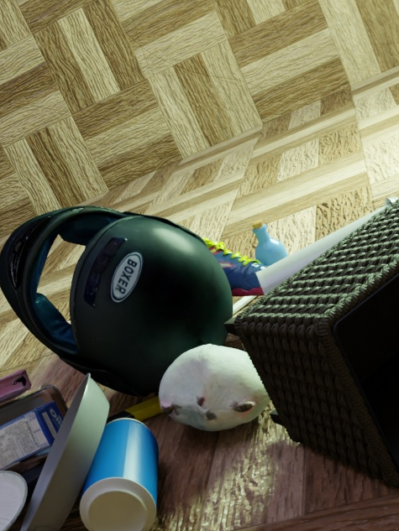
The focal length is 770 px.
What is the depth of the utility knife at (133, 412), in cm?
106.1
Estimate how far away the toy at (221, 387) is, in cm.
94.5
